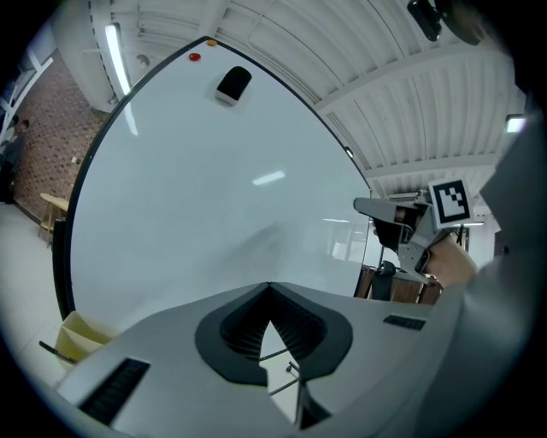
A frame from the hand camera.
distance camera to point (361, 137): 1.639 metres.
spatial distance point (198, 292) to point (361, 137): 2.561 metres.
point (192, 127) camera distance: 0.190 metres.
